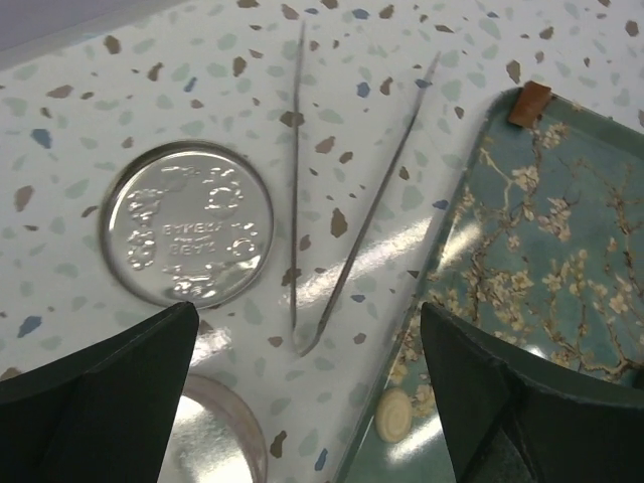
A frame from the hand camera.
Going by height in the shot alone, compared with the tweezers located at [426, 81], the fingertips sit lower.
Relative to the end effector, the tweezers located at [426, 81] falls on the right.
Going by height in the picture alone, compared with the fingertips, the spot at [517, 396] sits lower.
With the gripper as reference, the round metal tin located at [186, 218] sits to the left.
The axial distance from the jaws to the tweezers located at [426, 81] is 0.273 meters.
